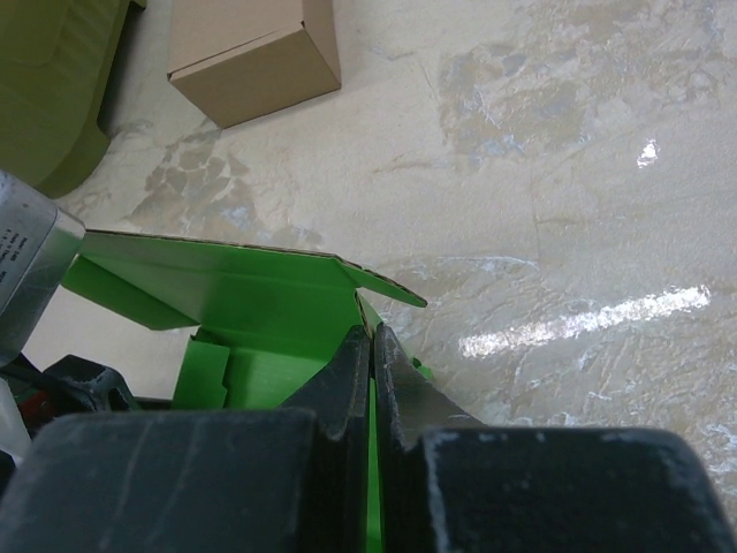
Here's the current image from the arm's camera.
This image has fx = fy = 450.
**Question:** From the camera, how far is point (408,116)?
**Answer:** 10.5 inches

**Question:** What's the distance to the box seen at (230,288) from the camera position?
**Answer:** 6.9 inches

**Question:** how about point (504,381), is it farther than 5 inches from the camera
Return a boolean.
**Answer:** True

**Question:** Tell me how far into the scene point (386,163) sits, measured from the camera.
**Answer:** 10.3 inches

